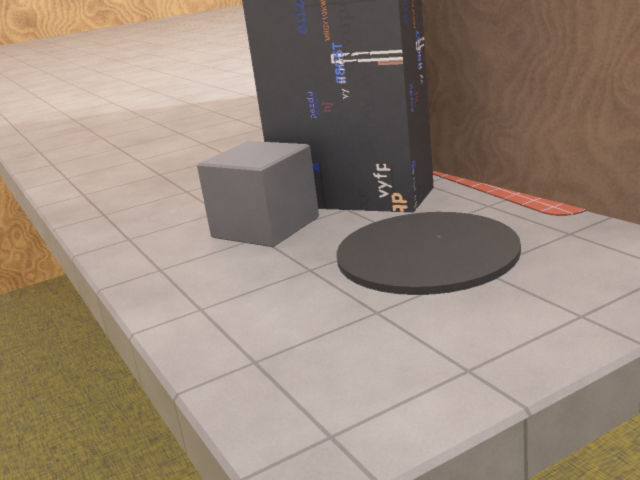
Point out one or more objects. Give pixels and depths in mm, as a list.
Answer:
- coaster [428,253]: 338 mm

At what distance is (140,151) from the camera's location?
608 mm

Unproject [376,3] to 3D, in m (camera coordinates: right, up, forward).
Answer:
(0.028, 0.119, 0.361)

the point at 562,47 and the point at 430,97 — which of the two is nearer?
the point at 562,47

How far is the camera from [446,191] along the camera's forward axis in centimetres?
42.5

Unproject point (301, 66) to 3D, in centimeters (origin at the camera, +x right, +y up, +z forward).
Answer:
(-1.0, 9.5, 39.1)

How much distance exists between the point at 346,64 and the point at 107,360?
1.33 metres

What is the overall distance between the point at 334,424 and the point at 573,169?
0.686 feet

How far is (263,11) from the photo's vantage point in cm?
38.7

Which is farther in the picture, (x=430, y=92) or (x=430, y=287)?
(x=430, y=92)

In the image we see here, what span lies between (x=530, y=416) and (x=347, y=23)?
0.742 feet

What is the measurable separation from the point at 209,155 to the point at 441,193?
219 millimetres

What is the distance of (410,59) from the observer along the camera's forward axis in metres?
0.38

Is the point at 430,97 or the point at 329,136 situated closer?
the point at 329,136

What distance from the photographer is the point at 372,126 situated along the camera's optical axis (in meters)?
0.39

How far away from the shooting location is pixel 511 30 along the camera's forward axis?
0.38 metres

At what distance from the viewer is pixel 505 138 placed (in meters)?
0.40

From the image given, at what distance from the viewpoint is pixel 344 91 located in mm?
387
